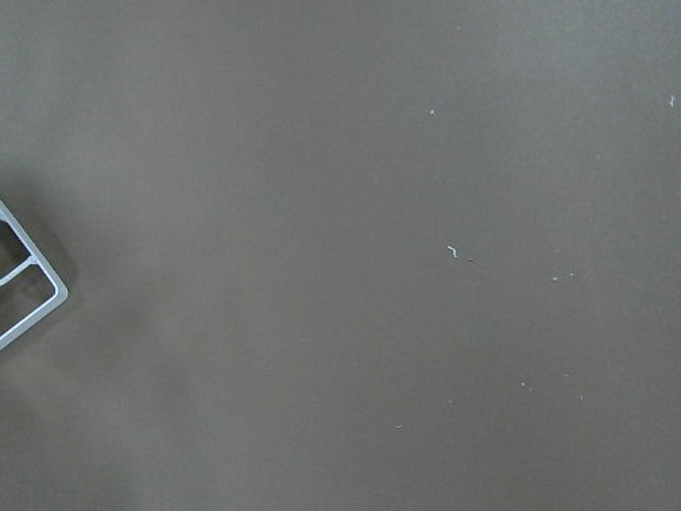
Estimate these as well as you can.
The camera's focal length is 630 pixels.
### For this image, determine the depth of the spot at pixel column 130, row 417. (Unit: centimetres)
about 35.0 centimetres

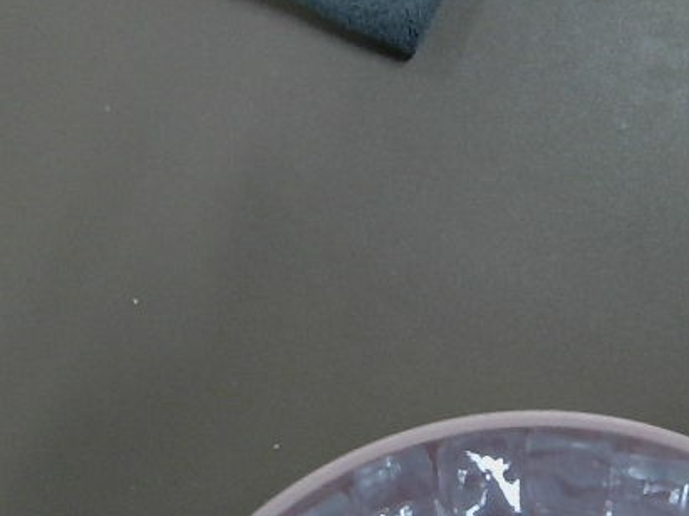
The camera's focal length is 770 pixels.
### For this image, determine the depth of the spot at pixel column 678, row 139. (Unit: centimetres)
about 27.0 centimetres

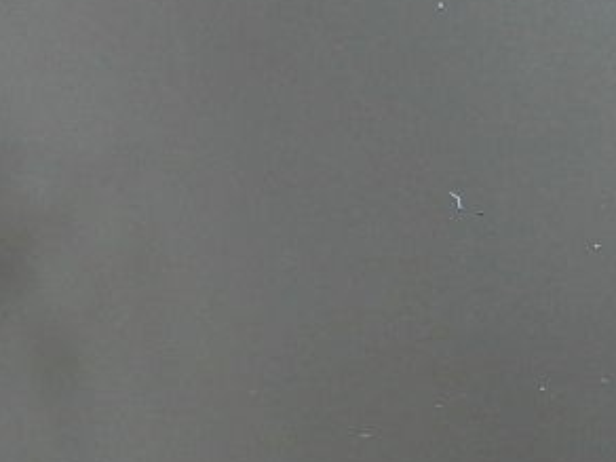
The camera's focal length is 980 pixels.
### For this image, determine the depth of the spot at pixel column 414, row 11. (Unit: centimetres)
about 43.3 centimetres

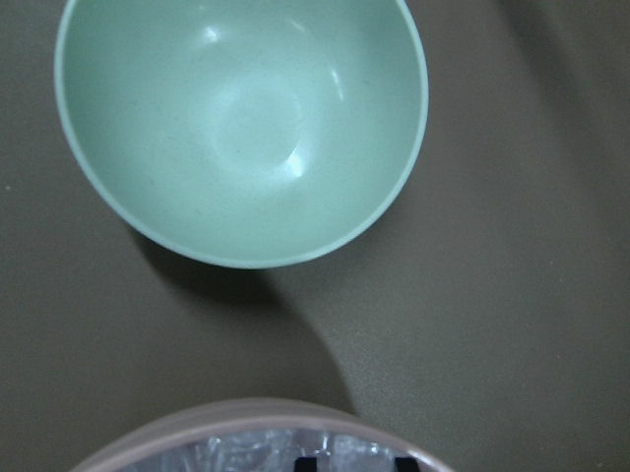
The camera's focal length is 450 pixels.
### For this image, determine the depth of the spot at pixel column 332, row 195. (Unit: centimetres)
about 20.6 centimetres

